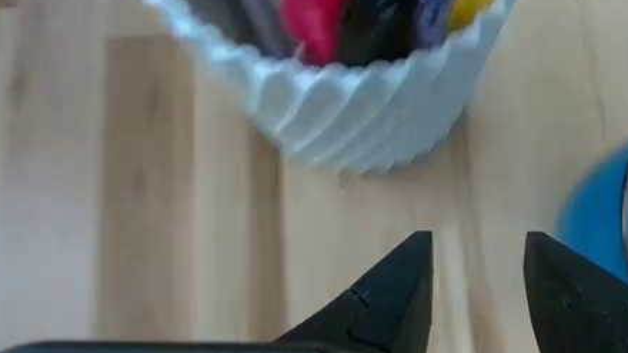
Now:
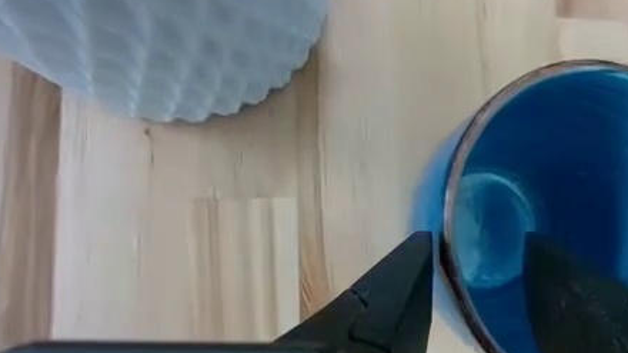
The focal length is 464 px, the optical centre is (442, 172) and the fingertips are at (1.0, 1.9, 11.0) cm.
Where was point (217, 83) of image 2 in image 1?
[399, 140]
